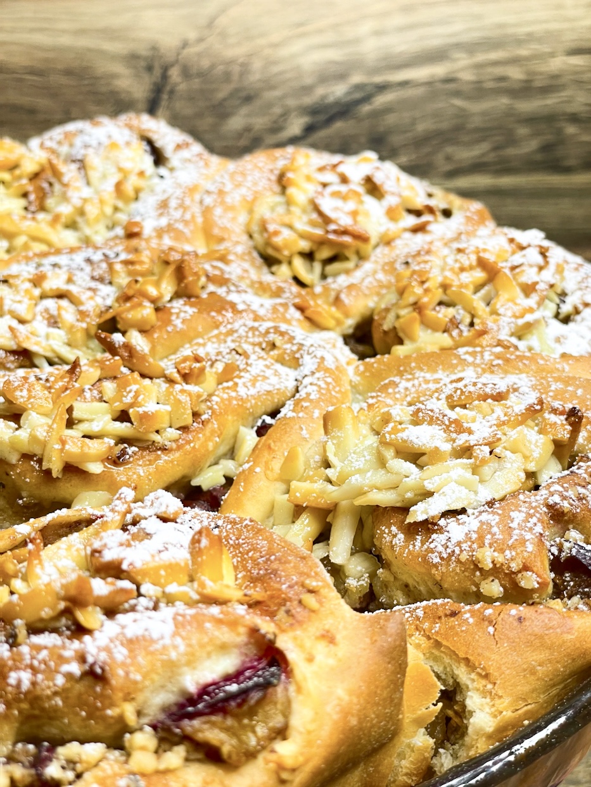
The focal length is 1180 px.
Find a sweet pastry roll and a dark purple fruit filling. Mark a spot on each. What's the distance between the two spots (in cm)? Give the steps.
Sweet pastry roll: at (329, 225), depth ≈ 36.7 cm
Dark purple fruit filling: at (227, 692), depth ≈ 20.9 cm
Difference in the image plane ≈ 10.8 cm
Depth difference = 36.7 − 20.9 = 15.8 cm
Total distance = √(difference in the image plane² + depth difference²) = √(10.8² + 15.8²) = 19.1 cm
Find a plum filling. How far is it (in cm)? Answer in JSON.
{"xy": [233, 712], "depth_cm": 20.7}
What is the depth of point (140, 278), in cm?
33.3
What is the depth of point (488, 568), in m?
0.242
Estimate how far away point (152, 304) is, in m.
0.322
